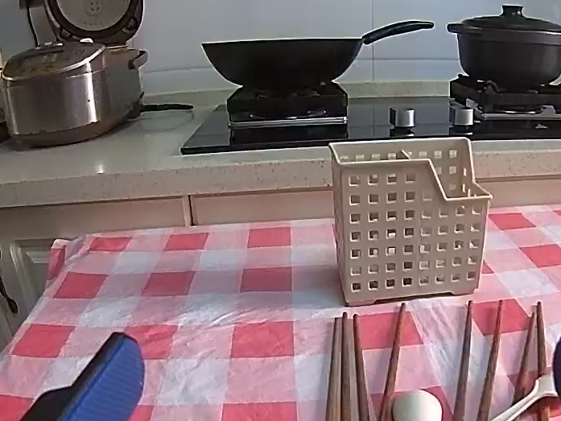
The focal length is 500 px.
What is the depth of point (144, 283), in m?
0.531
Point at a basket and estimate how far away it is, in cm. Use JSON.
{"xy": [411, 208], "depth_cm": 45.9}
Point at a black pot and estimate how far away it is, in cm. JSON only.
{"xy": [518, 51], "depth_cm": 87.3}
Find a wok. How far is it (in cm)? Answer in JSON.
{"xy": [272, 66], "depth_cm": 83.1}
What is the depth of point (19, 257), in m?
0.670
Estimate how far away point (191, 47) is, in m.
1.155
